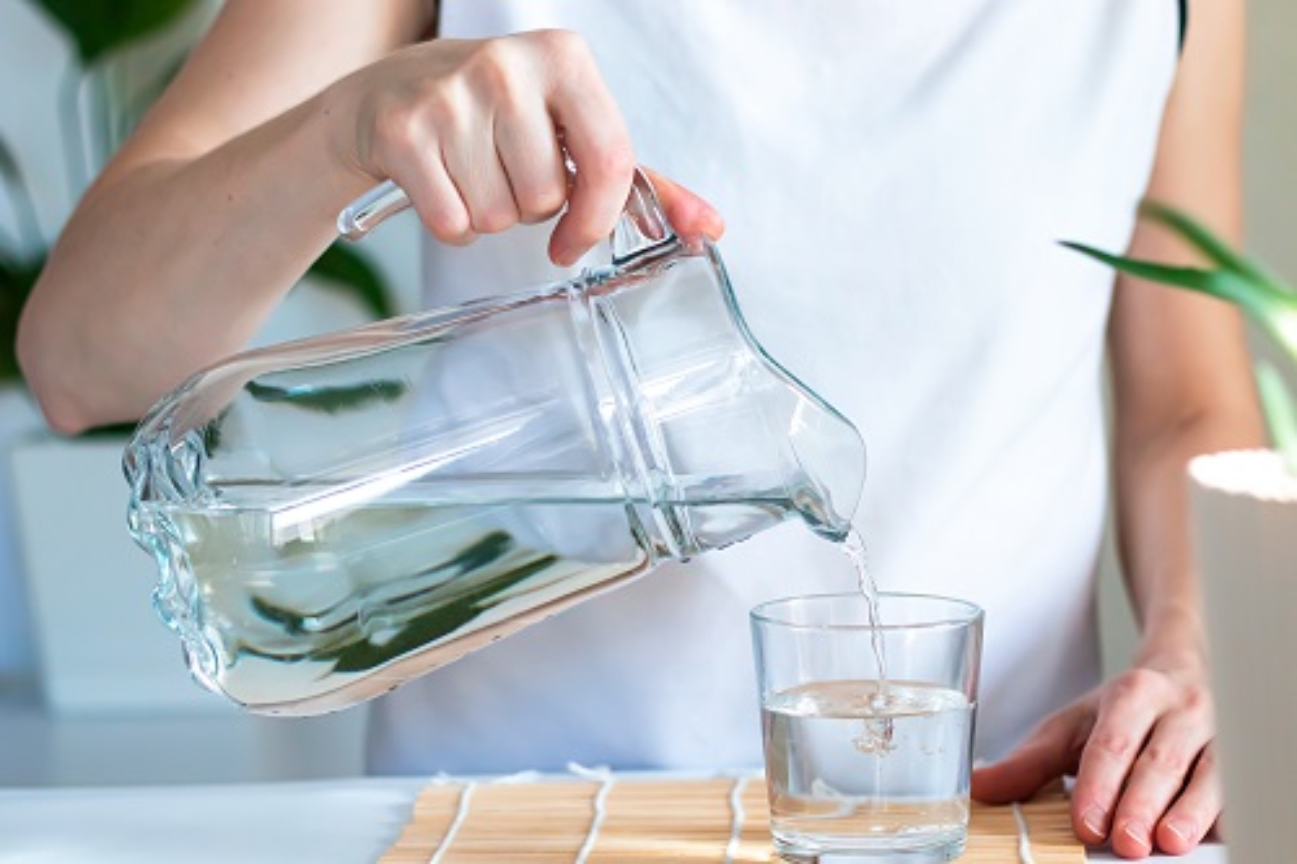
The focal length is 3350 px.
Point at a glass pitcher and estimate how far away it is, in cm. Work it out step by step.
Position in the image: (473, 473)
Opposite edges: (156, 561), (795, 380)
Size in pixels = sqrt((795 - 156)**2 + (561 - 380)**2) = 664 px
Physical size ~ 22.3 cm
Distance = focal length * physical size / size in pixels = 3350 * 22.3 / 664 = 112.5 cm
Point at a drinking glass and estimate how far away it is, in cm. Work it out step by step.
Position in the image: (867, 722)
Opposite edges: (862, 592), (872, 857)
Size in pixels = sqrt((872 - 862)**2 + (857 - 592)**2) = 265 px
Physical size ~ 9.1 cm
Distance = focal length * physical size / size in pixels = 3350 * 9.1 / 265 = 115.0 cm
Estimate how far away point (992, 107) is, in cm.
153.3
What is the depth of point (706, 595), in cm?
147.9
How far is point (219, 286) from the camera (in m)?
1.334
